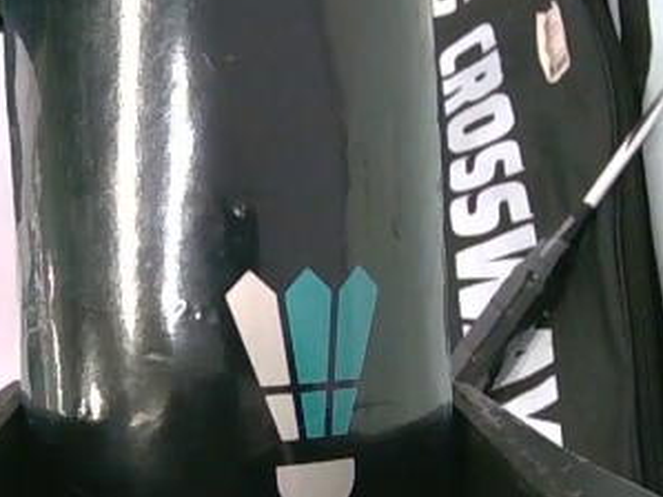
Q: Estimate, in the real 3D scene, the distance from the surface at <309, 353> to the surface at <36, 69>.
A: approx. 5.1cm
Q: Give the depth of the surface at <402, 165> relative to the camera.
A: approx. 11.4cm
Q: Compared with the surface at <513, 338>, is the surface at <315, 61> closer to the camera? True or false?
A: true
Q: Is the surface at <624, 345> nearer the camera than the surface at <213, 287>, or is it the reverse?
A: the surface at <213, 287>
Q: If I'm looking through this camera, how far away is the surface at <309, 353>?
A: approx. 10.4cm
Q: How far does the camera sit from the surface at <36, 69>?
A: approx. 11.1cm
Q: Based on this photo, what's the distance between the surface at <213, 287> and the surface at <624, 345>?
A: approx. 33.2cm
